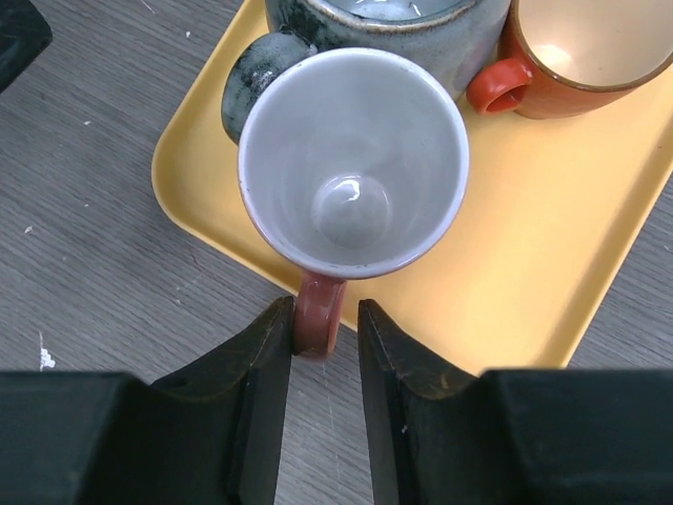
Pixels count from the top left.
Prompt: What is the projected distance from the fingertips to the small white cup @ (353, 149) along the approach direction (millimetres)? No need to be exact.
Response: 53 millimetres

Prompt: How far away from the fingertips is the small white-inside cup @ (596, 42) (millimetres)? No need to be exact.
Response: 171 millimetres

Prompt: Looking at the gripper, is the small white cup @ (353, 149) off to its left or its right?
Response: right

Prompt: Distance of the yellow tray @ (510, 288) from the lens (millimetres)? No need to be exact.
Response: 199 millimetres

Prompt: Is the yellow tray @ (510, 288) left or right of the robot hand?
Response: right

